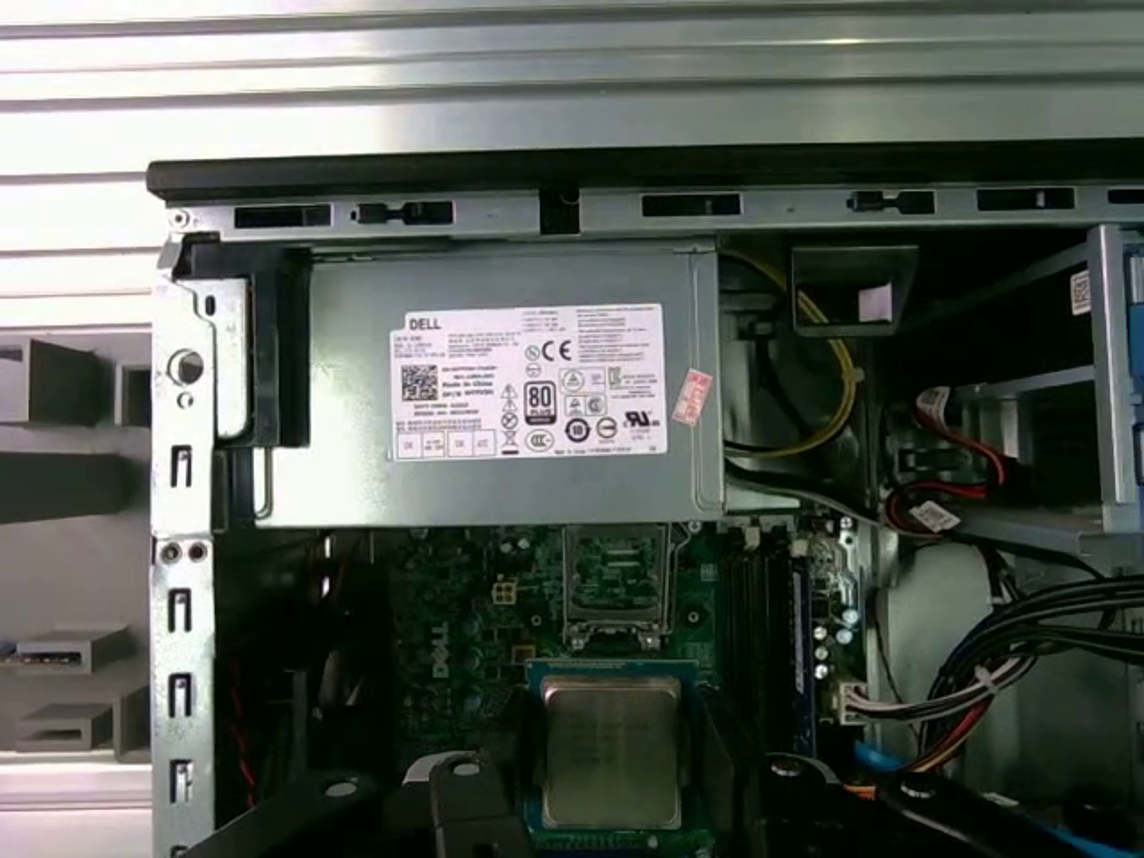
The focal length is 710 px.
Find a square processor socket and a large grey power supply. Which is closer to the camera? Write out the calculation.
Square processor socket: pixel (614, 724), depth ≈ 14.8 cm
Large grey power supply: pixel (533, 383), depth ≈ 20.0 cm
Depths: 14.8 < 20.0
Answer: square processor socket
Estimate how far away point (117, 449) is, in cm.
35.4
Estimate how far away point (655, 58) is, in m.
0.366
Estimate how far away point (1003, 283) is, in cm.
24.6
